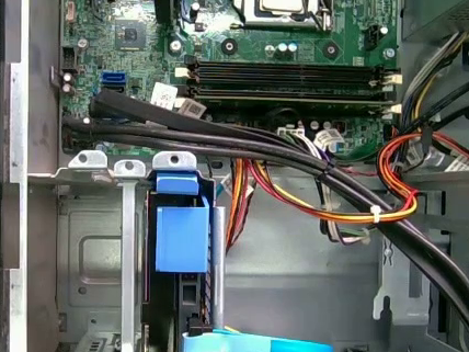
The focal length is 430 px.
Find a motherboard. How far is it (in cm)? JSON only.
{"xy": [269, 32], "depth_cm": 31.4}
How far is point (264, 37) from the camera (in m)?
0.31
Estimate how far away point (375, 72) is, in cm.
30.8
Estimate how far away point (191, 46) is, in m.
0.31
